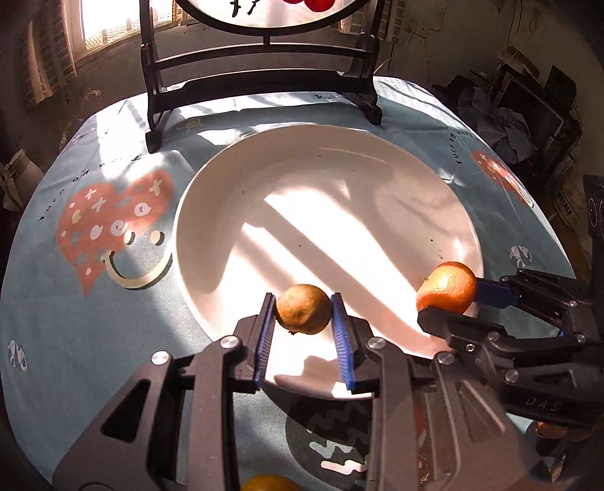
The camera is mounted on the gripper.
Identify whichever of pixel (219, 96) and pixel (206, 190) lies farther from the camera.
My answer is pixel (219, 96).

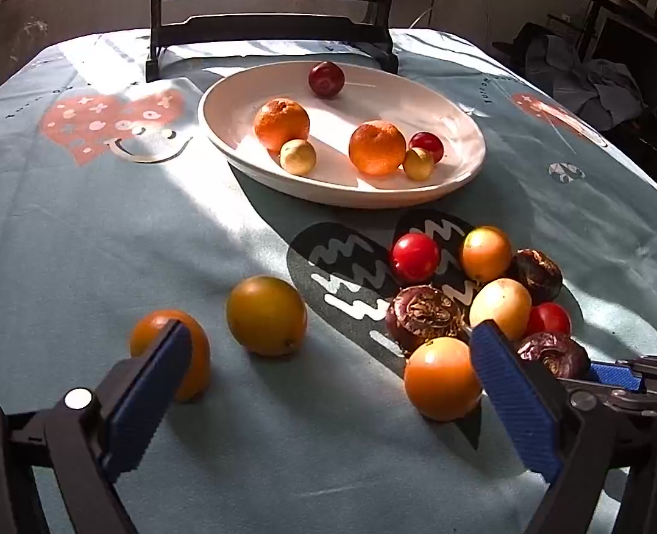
Identify whichever of pixel (529, 325) and pixel (48, 13) lies farther from the camera.
My answer is pixel (48, 13).

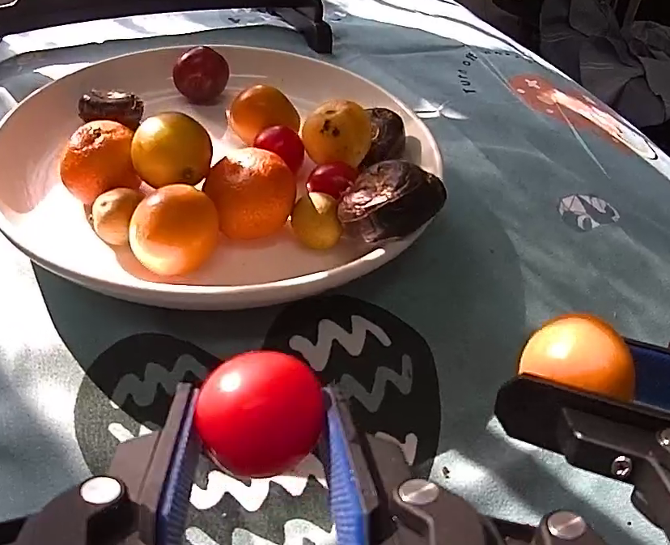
Identify whichever of pixel (157, 530) and pixel (536, 460) lies farther from the camera.
My answer is pixel (536, 460).

